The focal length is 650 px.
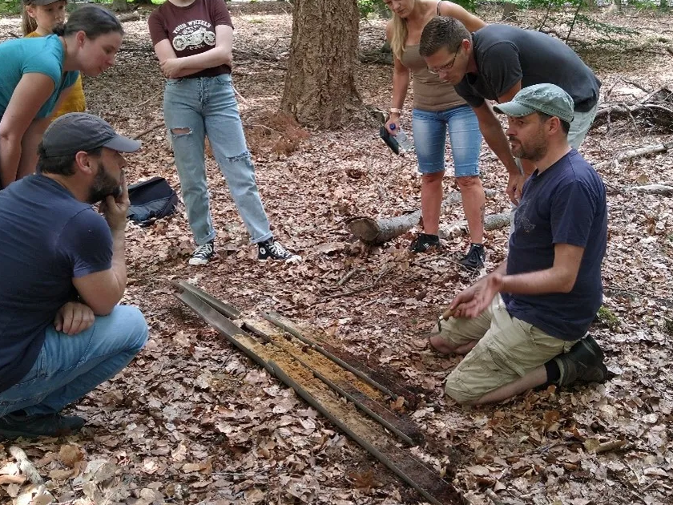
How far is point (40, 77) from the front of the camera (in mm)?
3256

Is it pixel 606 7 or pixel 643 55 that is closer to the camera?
pixel 643 55

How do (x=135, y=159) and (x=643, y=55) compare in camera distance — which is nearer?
(x=135, y=159)

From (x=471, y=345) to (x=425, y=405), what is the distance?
1.92 ft

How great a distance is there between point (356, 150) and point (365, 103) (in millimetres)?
1743

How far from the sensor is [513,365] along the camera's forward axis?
3.36 metres

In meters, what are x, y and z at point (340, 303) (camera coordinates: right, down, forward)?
(0.03, 0.35, 4.53)

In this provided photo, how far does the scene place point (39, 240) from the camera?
2544mm

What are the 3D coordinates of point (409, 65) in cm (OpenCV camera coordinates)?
(51, -130, 451)

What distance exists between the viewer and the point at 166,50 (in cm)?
446

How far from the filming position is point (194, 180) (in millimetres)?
4898

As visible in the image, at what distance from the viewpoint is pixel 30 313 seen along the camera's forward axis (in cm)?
266

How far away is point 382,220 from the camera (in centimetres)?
532

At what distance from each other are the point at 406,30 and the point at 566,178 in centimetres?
195

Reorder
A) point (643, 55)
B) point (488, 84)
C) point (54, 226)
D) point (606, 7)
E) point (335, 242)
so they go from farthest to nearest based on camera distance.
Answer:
point (606, 7) → point (643, 55) → point (335, 242) → point (488, 84) → point (54, 226)

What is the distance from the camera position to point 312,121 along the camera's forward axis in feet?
27.0

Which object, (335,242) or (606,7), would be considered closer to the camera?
(335,242)

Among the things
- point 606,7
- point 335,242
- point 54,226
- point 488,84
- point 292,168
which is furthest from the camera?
point 606,7

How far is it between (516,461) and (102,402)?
2080 mm

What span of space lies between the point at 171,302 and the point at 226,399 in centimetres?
125

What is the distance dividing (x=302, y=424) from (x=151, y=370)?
3.28 ft

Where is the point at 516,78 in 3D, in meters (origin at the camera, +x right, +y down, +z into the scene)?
(1.03, -0.99, 3.69)

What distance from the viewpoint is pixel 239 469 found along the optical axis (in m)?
2.99
